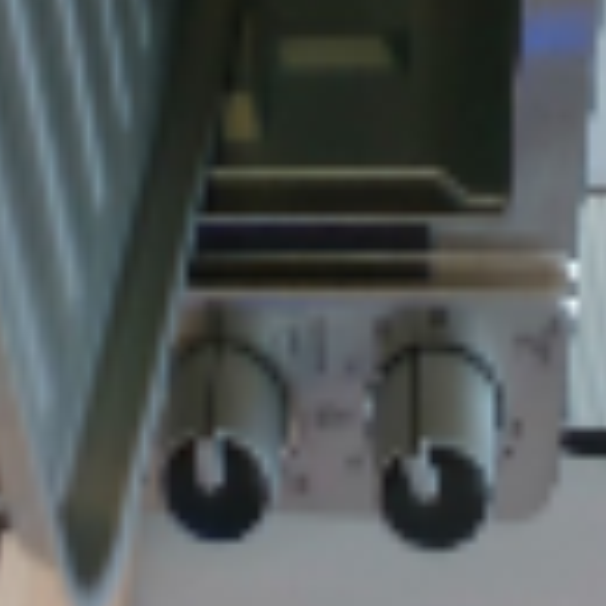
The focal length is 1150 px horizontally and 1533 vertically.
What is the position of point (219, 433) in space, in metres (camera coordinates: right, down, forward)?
(-0.022, 0.026, 0.302)

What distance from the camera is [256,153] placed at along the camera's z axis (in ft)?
1.025

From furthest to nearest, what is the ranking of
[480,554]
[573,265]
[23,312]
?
[480,554] > [573,265] > [23,312]

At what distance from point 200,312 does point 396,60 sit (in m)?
0.079

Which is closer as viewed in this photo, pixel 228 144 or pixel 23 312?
pixel 23 312

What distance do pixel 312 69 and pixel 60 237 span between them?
12.1 cm

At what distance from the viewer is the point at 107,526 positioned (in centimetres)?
23.0

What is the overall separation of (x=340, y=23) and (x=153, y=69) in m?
0.067

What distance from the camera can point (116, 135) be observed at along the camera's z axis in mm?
266

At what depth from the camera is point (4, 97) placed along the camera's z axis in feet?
0.653

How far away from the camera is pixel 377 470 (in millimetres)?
306

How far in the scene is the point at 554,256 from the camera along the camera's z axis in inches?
11.65

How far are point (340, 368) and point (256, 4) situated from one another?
0.295 feet

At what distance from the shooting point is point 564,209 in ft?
0.951

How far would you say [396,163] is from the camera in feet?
1.006

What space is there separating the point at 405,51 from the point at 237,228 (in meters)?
0.067

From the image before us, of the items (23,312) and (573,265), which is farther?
(573,265)

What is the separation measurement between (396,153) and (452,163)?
1.5cm

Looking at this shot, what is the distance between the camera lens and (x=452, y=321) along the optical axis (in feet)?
0.995

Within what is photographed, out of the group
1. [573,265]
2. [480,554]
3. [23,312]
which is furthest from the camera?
[480,554]

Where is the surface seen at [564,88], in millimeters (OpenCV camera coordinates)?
(62, -38, 275)

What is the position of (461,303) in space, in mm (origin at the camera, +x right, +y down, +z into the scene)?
(41, 0, 300)

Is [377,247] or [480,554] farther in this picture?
[480,554]
